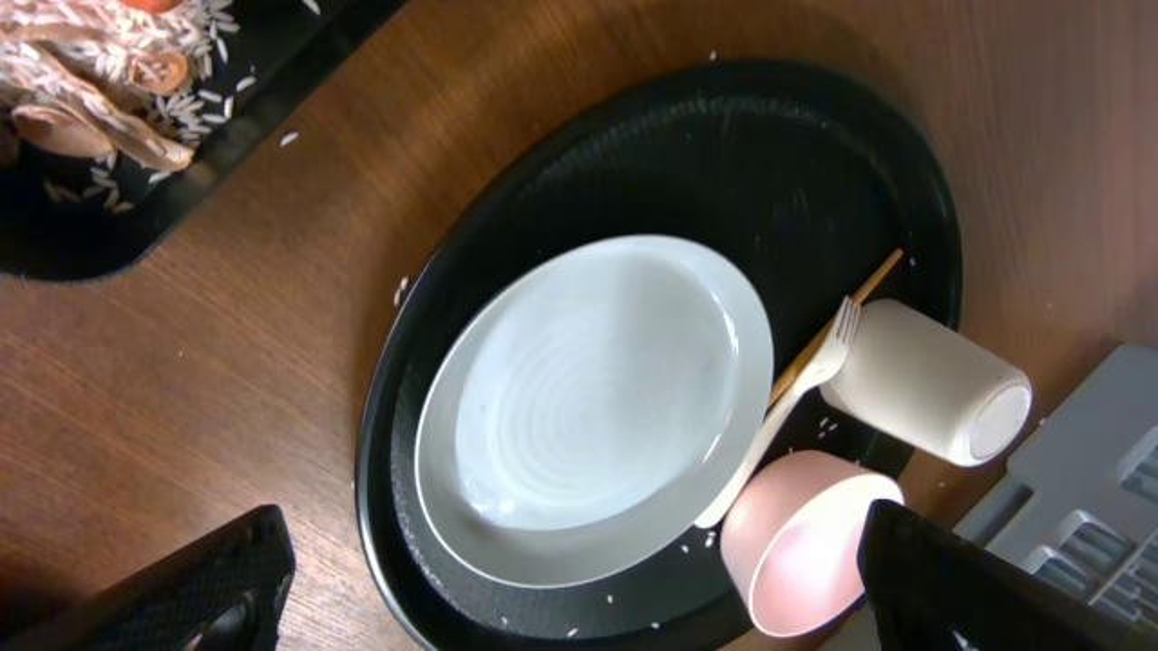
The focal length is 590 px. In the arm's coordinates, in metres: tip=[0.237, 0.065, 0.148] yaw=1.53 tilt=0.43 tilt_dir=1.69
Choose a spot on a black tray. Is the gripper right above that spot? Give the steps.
Black tray: at (749, 156)
Going straight down, the gripper lands at: (420, 281)
Gap right in the image ≈ 0.157 m
Gap up in the image ≈ 0.037 m
Image right, in the arm's axes = (cos(yaw), sin(yaw)) = (cos(1.53), sin(1.53)) = (0.041, 0.999)
Image up, in the arm's axes = (-sin(yaw), cos(yaw)) = (-0.999, 0.041)
Move = gap right * image right + gap up * image up = 0.157 * (0.041, 0.999) + 0.037 * (-0.999, 0.041) = (-0.031, 0.158) m
Goal = tip + move = (0.237, 0.065) + (-0.031, 0.158) = (0.206, 0.223) m
Length of the move = sqrt((-0.031)^2 + 0.158^2) = 0.161 m
Lined up (within 0.02 m)? 0.161 >= 0.02, so no
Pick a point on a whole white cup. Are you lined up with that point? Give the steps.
Whole white cup: at (923, 382)
Going straight down, the gripper lands at: (420, 281)
Gap right in the image ≈ 0.247 m
Gap up in the image ≈ -0.076 m
Image right, in the arm's axes = (cos(yaw), sin(yaw)) = (cos(1.53), sin(1.53)) = (0.041, 0.999)
Image up, in the arm's axes = (-sin(yaw), cos(yaw)) = (-0.999, 0.041)
Move = gap right * image right + gap up * image up = 0.247 * (0.041, 0.999) + (-0.076) * (-0.999, 0.041) = (0.086, 0.244) m
Goal = tip + move = (0.237, 0.065) + (0.086, 0.244) = (0.323, 0.309) m
Length of the move = sqrt(0.086^2 + 0.244^2) = 0.259 m
Lined up (within 0.02 m)? 0.259 >= 0.02, so no
